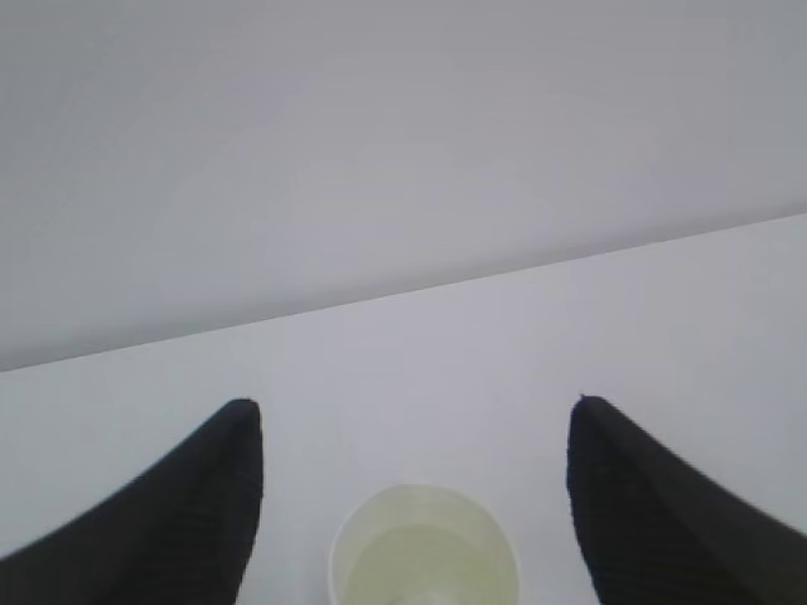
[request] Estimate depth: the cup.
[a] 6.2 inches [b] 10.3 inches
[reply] b
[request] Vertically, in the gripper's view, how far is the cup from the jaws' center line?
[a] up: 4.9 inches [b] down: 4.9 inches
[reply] b
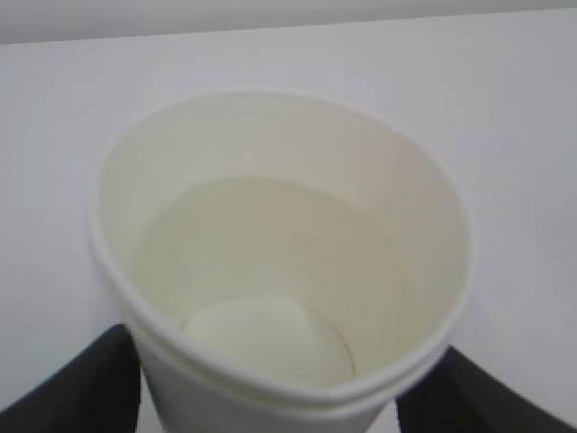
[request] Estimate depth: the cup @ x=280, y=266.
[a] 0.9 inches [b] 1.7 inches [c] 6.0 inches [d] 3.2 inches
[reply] c
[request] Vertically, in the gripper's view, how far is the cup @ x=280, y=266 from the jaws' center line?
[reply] Up: 0.3 inches
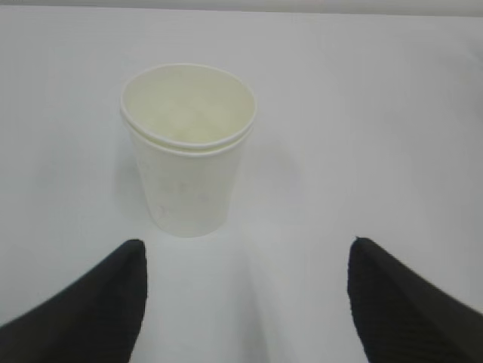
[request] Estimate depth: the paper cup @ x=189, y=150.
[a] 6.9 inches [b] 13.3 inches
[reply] a
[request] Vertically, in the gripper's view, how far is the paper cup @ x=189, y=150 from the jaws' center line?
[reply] Up: 0.7 inches
